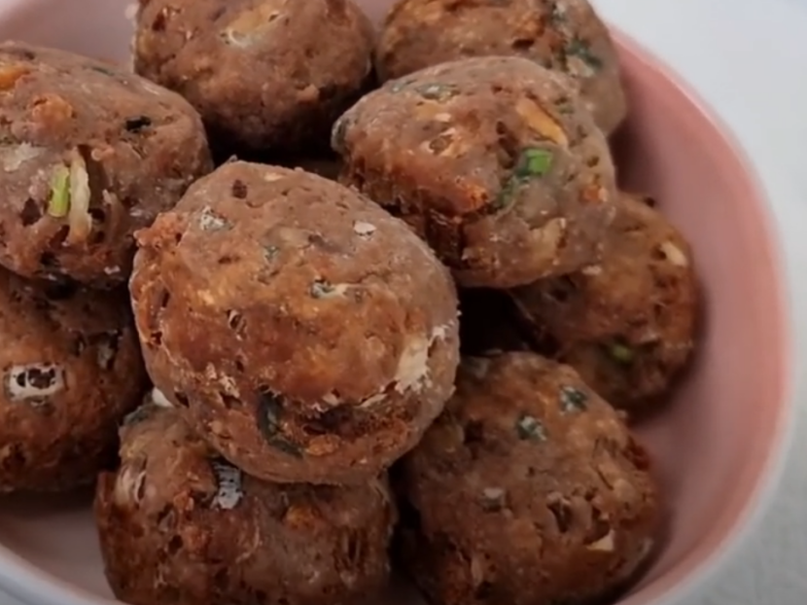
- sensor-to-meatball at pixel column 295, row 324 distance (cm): 21.9
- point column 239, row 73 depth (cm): 26.7
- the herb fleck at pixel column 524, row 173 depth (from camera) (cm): 24.8
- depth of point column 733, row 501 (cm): 24.5
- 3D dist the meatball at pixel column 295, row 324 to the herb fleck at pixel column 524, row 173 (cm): 4.6
